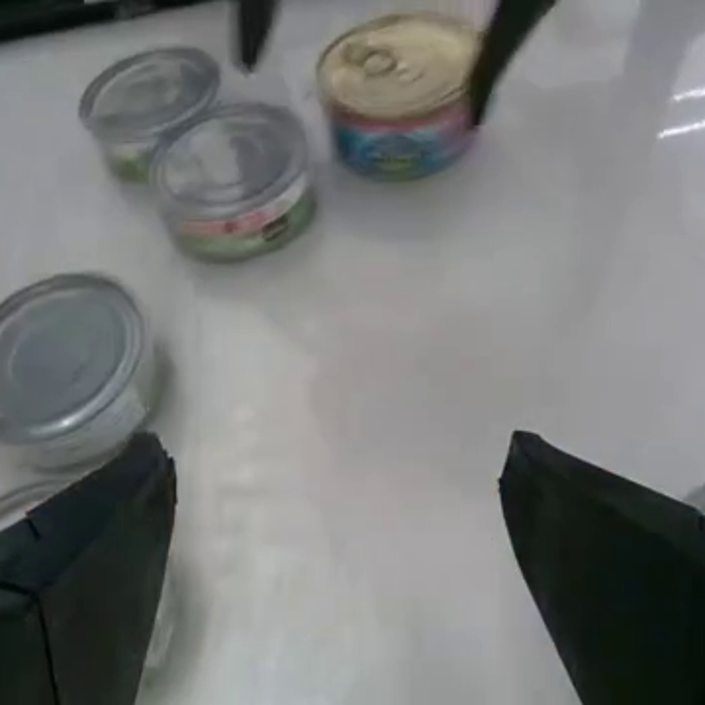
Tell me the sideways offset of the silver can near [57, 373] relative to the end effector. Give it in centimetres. left: 10.3
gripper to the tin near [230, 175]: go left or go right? left
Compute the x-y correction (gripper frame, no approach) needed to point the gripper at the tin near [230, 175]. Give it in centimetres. left: 3.5, then up: 3.4
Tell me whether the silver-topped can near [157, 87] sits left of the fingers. Yes.
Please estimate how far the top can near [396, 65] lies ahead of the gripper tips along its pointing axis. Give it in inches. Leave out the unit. 10.1
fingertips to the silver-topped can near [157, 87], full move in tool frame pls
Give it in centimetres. left: 8.1, then up: 7.8, then forward: 29.9
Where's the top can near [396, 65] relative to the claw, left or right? right
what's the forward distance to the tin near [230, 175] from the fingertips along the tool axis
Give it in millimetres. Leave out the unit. 228
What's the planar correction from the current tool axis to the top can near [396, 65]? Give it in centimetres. right: 4.9, then up: 8.6
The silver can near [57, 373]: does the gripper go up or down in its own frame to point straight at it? down
